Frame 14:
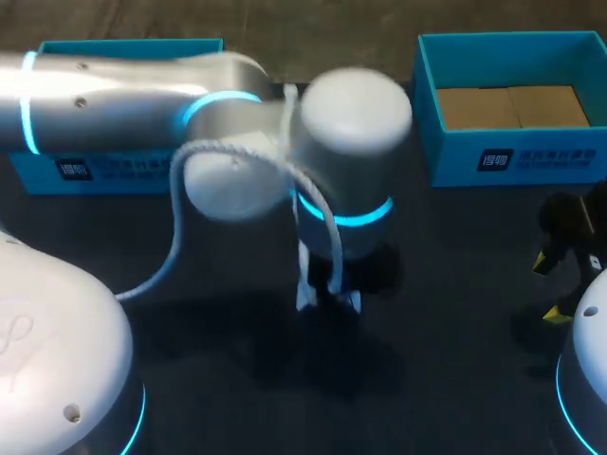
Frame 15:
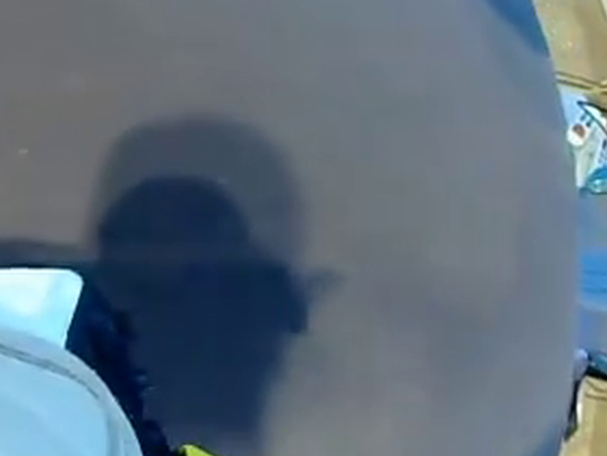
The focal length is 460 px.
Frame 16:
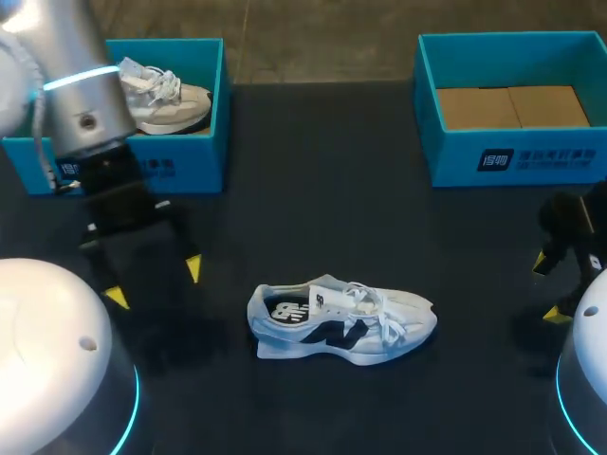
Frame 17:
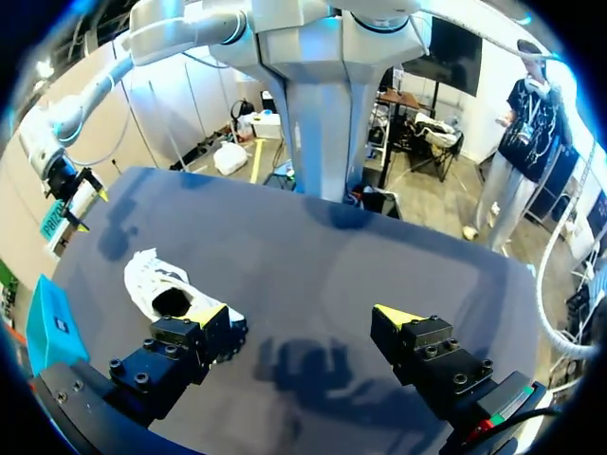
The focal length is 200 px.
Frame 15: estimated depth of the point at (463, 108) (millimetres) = 265
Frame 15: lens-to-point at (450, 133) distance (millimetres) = 260
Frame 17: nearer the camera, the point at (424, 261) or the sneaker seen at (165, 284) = sneaker seen at (165, 284)
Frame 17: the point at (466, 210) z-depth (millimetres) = 1389
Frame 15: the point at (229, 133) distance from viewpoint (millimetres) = 219
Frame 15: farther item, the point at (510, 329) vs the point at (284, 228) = point at (510, 329)
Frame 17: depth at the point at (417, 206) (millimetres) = 1438
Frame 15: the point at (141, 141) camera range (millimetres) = 206
